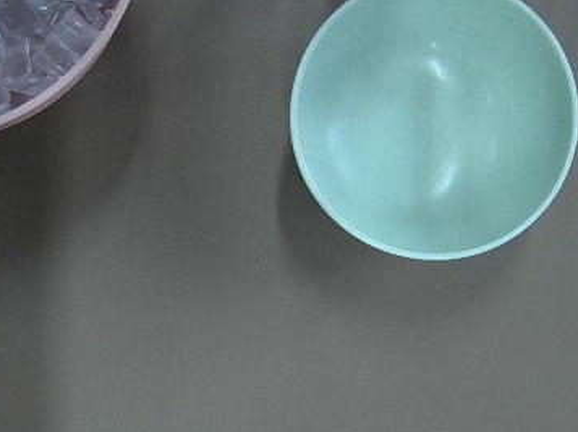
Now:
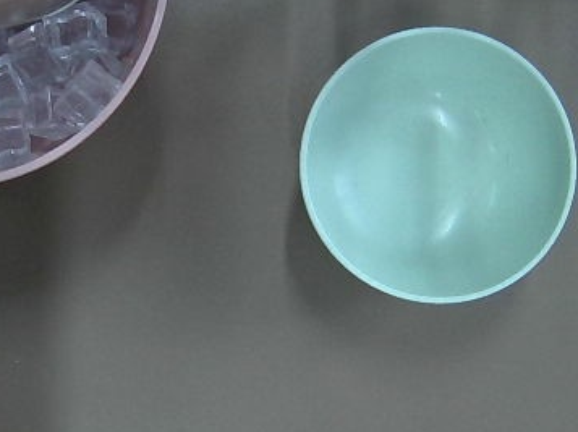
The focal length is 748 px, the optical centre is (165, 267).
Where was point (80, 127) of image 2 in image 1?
[60, 80]
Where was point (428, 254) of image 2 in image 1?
[425, 211]
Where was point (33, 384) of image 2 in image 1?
[20, 350]
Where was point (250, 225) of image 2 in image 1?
[241, 184]
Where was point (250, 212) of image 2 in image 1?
[240, 171]
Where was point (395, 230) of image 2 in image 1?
[391, 187]
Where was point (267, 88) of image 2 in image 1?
[258, 41]
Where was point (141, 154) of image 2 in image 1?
[128, 112]
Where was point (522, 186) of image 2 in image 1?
[521, 139]
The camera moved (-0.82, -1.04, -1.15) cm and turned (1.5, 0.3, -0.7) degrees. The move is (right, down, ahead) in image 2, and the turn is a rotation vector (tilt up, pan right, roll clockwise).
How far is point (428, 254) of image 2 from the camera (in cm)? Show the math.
Match in image 1: (425, 211)
Lens distortion: small
With the camera's turn undone = (425, 211) rotated by (-1.5, -0.3, 0.7) degrees = (421, 234)
Shift in y = 234 - 254 = -20 px
Pixels from centre = 234 - 267 = -33 px
Depth = (focal length * move down - pixels from centre * move ahead) / shift = (748 * (-1.04) - (-33) * (-1.15)) / (-20) = (-777.92 - 37.95) / (-20) = -815.87 / (-20) = 40.8 cm
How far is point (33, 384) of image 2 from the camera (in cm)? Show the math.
Match in image 1: (20, 350)
Lens distortion: small
With the camera's turn undone = (20, 350) rotated by (-1.5, -0.3, 0.7) degrees = (14, 368)
Shift in x = 14 - 33 = -19 px
Pixels from centre = 14 - 165 = -151 px
Depth = (focal length * move right - pixels from centre * move ahead) / shift = (748 * (-0.82) - (-151) * (-1.15)) / (-19) = (-613.36 - 173.65) / (-19) = -787.01 / (-19) = 41.4 cm
